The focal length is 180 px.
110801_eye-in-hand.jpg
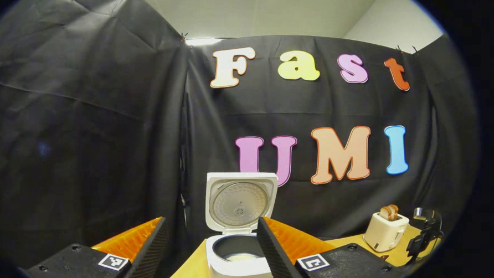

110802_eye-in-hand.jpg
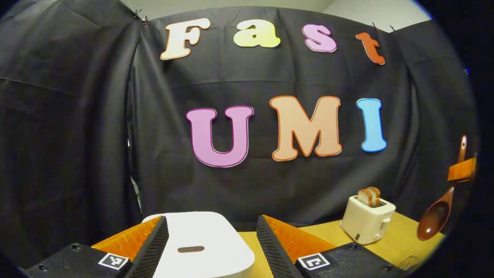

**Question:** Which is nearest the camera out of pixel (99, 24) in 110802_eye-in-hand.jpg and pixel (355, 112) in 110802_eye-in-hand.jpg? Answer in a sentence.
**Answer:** Weighing pixel (99, 24) in 110802_eye-in-hand.jpg against pixel (355, 112) in 110802_eye-in-hand.jpg for camera distance, the nearer is pixel (99, 24) in 110802_eye-in-hand.jpg.

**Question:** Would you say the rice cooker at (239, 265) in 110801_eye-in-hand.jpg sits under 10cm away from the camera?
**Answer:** no

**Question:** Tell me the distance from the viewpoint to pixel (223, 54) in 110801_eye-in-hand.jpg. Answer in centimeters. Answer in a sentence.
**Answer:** The estimated depth of pixel (223, 54) in 110801_eye-in-hand.jpg from the camera is 103.1cm.

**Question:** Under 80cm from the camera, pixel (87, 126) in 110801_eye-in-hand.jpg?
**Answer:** yes

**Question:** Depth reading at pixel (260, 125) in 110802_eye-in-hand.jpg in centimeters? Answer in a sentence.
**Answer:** Looking through the camera, pixel (260, 125) in 110802_eye-in-hand.jpg is about 76.5cm away.

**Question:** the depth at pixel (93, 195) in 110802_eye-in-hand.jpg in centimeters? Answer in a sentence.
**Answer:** The range from the camera to pixel (93, 195) in 110802_eye-in-hand.jpg is 44.5cm.

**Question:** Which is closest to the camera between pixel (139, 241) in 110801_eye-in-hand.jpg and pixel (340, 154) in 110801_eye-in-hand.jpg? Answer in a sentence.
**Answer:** Comparing how far pixel (139, 241) in 110801_eye-in-hand.jpg and pixel (340, 154) in 110801_eye-in-hand.jpg are from the camera, the nearer is pixel (139, 241) in 110801_eye-in-hand.jpg.

